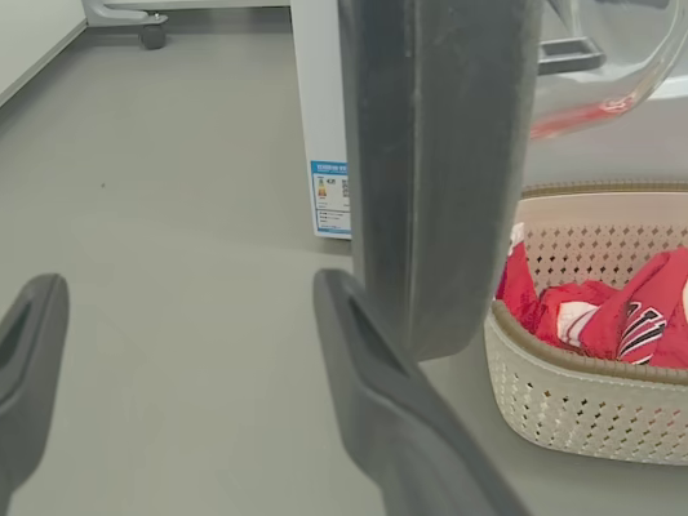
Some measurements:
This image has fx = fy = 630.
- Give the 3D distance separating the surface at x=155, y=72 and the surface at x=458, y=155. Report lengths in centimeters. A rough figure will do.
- Somewhere around 109 cm.
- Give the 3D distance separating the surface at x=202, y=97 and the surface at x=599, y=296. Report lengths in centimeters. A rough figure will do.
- Somewhere around 69 cm.
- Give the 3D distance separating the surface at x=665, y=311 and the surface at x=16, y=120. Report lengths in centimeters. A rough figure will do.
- Somewhere around 96 cm.
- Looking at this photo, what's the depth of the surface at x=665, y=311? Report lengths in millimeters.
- Roughly 579 mm.
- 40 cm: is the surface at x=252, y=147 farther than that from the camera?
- yes
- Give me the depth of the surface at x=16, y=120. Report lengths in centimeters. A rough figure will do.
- The surface at x=16, y=120 sits about 100 cm away.
